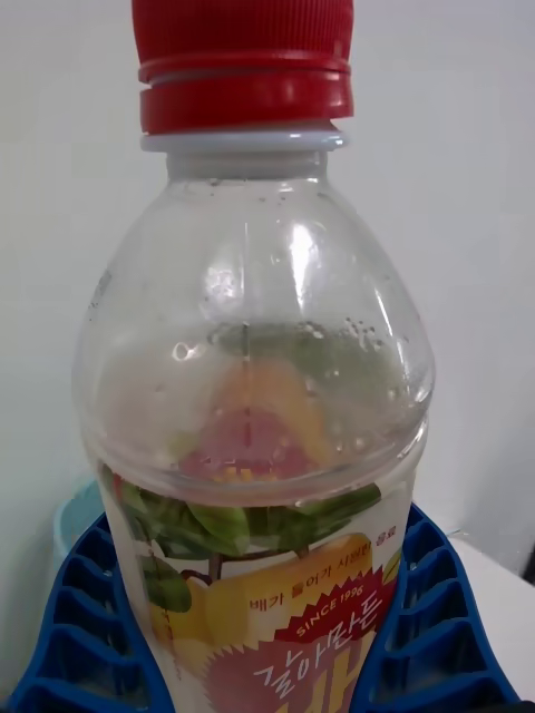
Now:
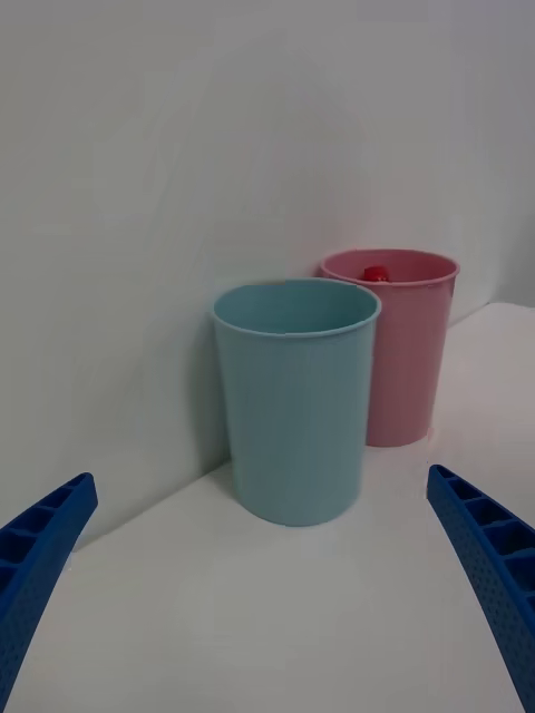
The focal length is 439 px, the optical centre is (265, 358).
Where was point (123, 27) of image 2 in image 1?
[71, 167]
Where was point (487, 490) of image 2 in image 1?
out of view
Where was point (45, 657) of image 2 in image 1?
out of view
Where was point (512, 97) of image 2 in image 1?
[501, 346]
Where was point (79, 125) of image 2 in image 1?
out of view
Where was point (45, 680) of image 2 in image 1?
out of view
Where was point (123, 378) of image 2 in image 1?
out of view
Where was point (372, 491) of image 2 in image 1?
out of view
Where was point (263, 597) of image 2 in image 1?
out of view
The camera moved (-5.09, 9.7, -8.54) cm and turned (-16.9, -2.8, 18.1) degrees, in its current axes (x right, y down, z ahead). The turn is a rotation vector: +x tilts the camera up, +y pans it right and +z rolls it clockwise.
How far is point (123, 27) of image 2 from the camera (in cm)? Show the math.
Same point in image 1: (71, 167)
Lens distortion: small
With the camera's turn undone = (71, 167) rotated by (16.9, 2.8, -18.1) degrees = (-13, 79)
Disparity in x = -13 − 123 = -136 px
Pixels from centre = -13 − 265 = -278 px
Depth = (focal length × move right − pixels from centre × move ahead) / disparity = (439 × (-5.09) − (-278) × (-8.54)) / (-136) = (-2234.51 − 2374.12) / (-136) = -4608.63 / (-136) = 33.9 cm
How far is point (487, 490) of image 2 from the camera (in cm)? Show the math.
Same point in image 1: out of view, so can't triangulate
Estimated depth ≈ 49.2 cm
